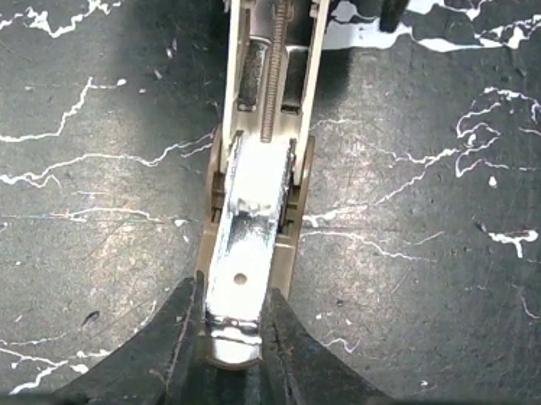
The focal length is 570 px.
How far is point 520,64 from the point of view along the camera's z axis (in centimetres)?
19.7

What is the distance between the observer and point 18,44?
0.572ft

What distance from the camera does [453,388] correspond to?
17.2cm

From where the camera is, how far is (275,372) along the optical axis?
3.50 inches

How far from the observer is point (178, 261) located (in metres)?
0.168

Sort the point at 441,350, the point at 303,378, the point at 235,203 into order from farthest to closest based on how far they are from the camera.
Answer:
the point at 441,350, the point at 235,203, the point at 303,378

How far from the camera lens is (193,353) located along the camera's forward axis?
0.098 meters

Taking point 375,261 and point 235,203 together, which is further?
point 375,261

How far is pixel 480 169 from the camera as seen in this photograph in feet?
0.614

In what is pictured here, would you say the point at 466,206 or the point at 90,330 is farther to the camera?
the point at 466,206

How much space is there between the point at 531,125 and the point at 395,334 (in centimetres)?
8.4

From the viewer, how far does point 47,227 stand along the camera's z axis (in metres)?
0.165

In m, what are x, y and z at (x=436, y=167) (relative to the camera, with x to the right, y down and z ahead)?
(0.053, -0.011, 0.185)

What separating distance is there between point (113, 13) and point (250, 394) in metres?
0.125

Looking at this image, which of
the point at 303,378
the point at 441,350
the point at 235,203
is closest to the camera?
the point at 303,378

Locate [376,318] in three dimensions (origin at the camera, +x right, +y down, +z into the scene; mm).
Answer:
(32, 36, 173)

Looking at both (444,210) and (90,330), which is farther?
(444,210)

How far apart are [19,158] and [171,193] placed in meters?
0.047

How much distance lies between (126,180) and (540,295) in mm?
134

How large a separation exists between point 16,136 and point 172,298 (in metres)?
0.079

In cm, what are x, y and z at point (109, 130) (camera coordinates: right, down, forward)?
(-5.0, -2.2, 17.3)

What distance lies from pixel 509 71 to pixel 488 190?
42 millimetres

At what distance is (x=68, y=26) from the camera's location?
17.7 cm
